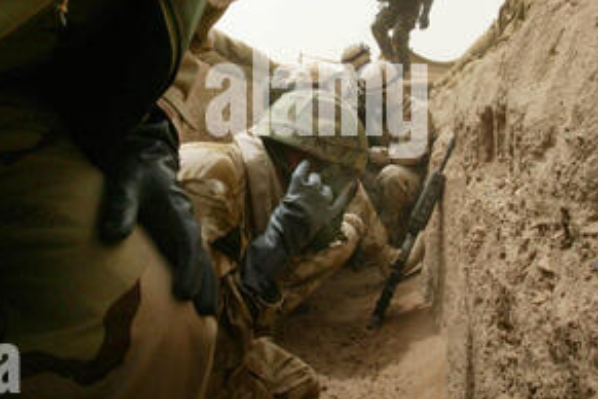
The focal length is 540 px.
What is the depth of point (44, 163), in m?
0.59
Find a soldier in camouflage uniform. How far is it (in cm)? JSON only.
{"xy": [266, 251], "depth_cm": 123.3}
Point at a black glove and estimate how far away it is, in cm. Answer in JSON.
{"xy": [159, 210], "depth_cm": 68.5}
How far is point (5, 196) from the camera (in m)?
0.56
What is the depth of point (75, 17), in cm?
61.4
